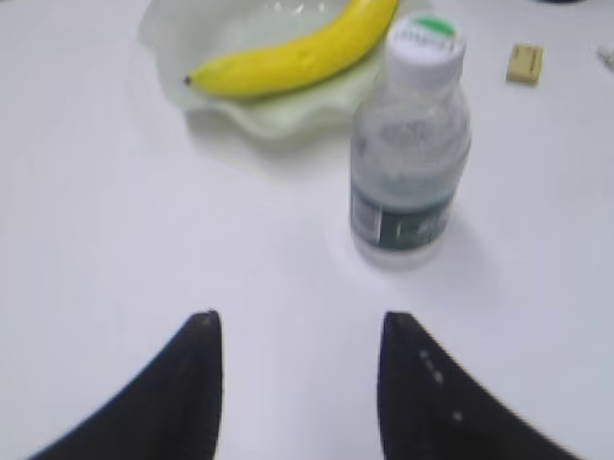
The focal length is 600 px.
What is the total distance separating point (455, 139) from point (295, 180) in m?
0.161

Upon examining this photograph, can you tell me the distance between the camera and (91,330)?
14.50 inches

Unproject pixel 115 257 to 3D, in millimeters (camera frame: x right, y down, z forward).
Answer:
(-126, 18, 392)

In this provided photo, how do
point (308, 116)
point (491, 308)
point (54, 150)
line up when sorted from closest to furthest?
point (491, 308) → point (308, 116) → point (54, 150)

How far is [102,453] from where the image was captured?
0.236 ft

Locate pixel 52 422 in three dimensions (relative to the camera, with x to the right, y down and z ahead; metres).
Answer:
(-0.144, 0.109, 0.343)

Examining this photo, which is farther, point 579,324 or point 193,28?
point 193,28

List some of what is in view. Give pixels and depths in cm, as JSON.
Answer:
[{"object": "bottle", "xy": [409, 156], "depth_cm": 27.3}]

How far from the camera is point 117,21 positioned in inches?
19.96

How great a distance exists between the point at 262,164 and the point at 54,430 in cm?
20.9

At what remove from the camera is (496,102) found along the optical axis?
0.436 m

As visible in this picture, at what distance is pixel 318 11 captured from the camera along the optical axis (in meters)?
0.491

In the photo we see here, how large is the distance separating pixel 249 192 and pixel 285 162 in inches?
1.38

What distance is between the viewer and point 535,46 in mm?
445

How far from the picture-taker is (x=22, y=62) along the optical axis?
0.489m

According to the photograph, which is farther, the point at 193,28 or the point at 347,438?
the point at 193,28

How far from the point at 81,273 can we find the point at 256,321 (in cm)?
12.2

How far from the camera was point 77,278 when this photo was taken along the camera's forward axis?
0.387 metres
